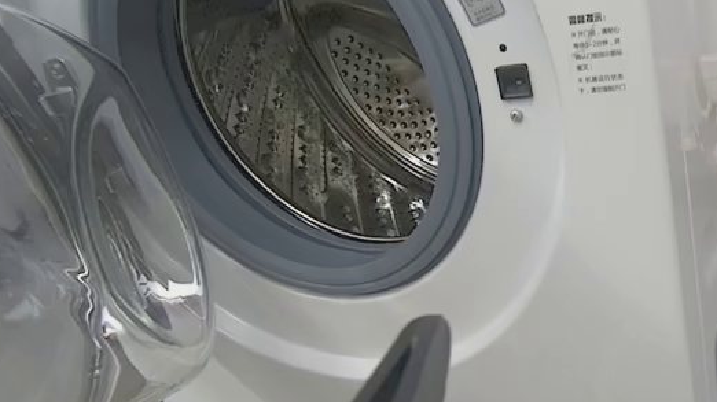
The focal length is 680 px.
What distance separates the surface at <555, 329> from the camera? Answer in a sentence. Answer: From where the picture was taken, the surface at <555, 329> is about 46.4 cm away.
the depth at the surface at <128, 6>? Answer in a sentence. Answer: The distance between the camera and the surface at <128, 6> comes out to 56.4 cm.
In this image, which is closer: the surface at <536, 11> or the surface at <486, 187>? Answer in a sentence. Answer: In the comparison between the surface at <536, 11> and the surface at <486, 187>, the closer to the camera is the surface at <536, 11>.
